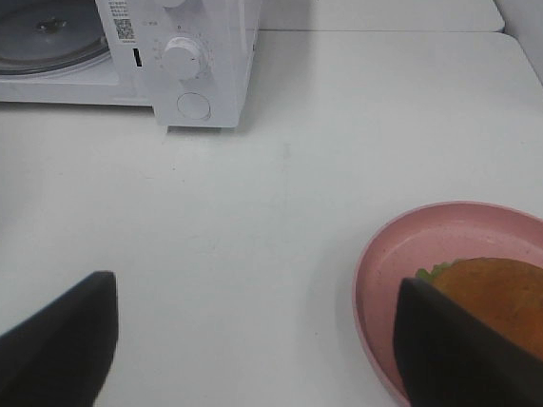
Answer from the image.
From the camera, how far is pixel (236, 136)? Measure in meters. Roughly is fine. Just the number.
0.52
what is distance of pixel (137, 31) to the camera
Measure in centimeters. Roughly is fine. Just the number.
43
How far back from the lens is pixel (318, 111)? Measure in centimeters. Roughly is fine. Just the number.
54
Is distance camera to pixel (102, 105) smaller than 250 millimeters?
no
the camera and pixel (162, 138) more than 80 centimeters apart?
no
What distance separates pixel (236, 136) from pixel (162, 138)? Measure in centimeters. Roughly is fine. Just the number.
8
